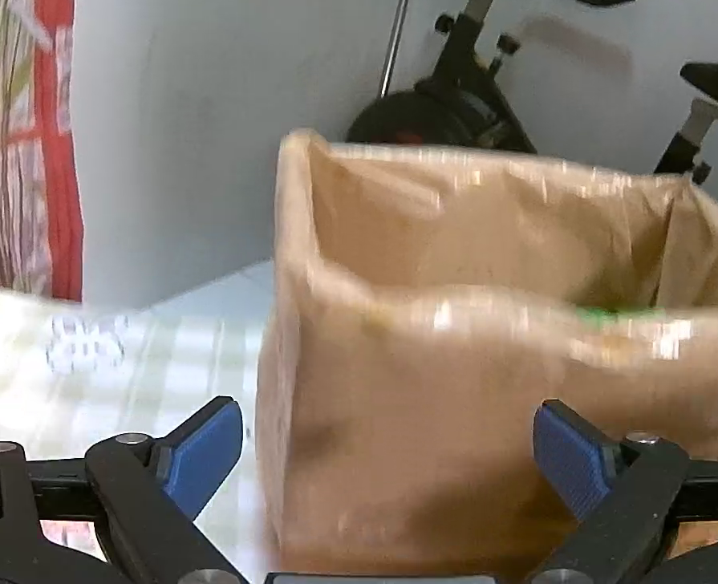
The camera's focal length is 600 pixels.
Quick one: depth of the spot at (511, 423)? Answer: approximately 22 cm
Quick one: depth of the spot at (692, 234)? Answer: approximately 37 cm
Quick one: depth of the spot at (217, 312)? Answer: approximately 149 cm
Quick one: depth of the spot at (582, 23)? Answer: approximately 136 cm
